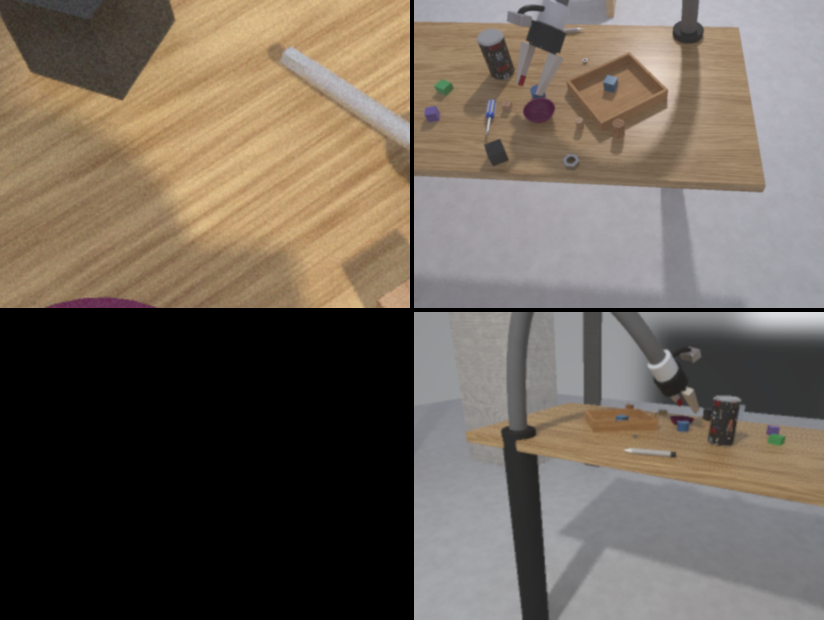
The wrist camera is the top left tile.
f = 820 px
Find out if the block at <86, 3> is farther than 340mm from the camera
nope

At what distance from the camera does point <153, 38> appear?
285mm

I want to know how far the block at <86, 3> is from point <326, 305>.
114mm

